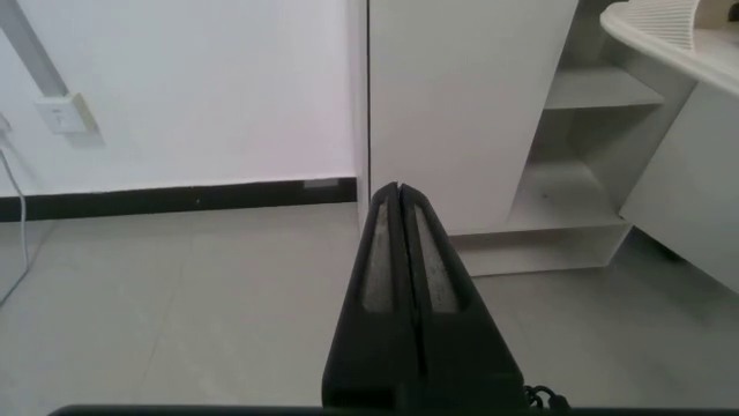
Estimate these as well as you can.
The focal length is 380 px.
Operator: For this image, determine the depth of the cabinet located at (462, 104). Measure in millimetres. No need to be exact.
Robot: approx. 429 millimeters
Operator: which is nearer, pixel (88, 283) or pixel (669, 141)
Robot: pixel (669, 141)
Operator: Please report the distance between the lens and pixel (248, 299). Measure in millimetres. No need to be exact.
Robot: approx. 622 millimeters
Operator: How far off is pixel (34, 160) from whoever took this picture? Measure in millimetres. No need to be exact.
Robot: approx. 663 millimeters
Operator: Taking pixel (367, 43) as the reference, how far behind it is pixel (483, 228) in depth? Measure in millimetres. No need to be exact.
Robot: approx. 200 millimeters
Operator: What distance separates pixel (363, 106) from the camera? Measure in millimetres. No need to be exact.
Robot: approx. 423 millimeters
